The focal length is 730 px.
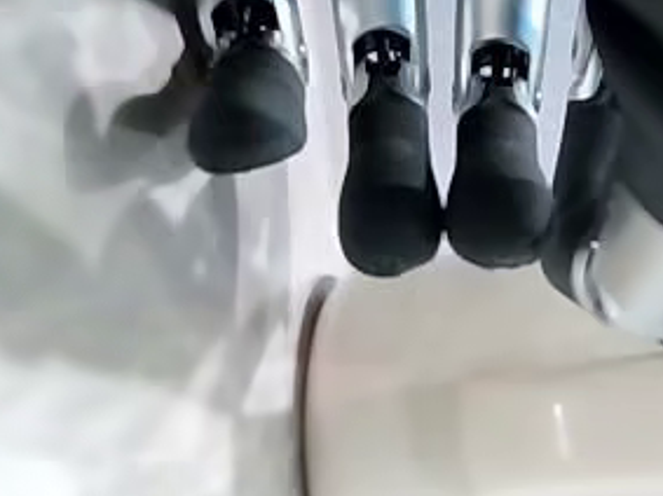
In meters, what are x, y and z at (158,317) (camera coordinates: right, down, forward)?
(-0.027, 0.011, 0.124)

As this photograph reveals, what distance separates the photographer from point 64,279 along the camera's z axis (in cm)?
10.1

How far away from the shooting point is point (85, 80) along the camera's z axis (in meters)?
0.106

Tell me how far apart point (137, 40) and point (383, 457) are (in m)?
0.112

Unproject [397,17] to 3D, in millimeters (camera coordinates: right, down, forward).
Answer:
(13, -46, 143)

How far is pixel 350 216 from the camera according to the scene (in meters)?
0.134

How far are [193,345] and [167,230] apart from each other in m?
0.022

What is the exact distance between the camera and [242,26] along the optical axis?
13.0 centimetres

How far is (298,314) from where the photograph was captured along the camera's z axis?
0.641 ft

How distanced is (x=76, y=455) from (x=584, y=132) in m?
0.085

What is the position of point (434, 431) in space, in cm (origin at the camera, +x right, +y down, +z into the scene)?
(2.5, 4.3, 17.5)

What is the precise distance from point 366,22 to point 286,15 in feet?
0.060

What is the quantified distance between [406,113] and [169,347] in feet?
0.205

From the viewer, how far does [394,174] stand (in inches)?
5.31

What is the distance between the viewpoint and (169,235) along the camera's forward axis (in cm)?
12.7

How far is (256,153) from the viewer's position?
0.406ft

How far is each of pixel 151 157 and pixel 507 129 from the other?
64mm

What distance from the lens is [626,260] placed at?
0.103m
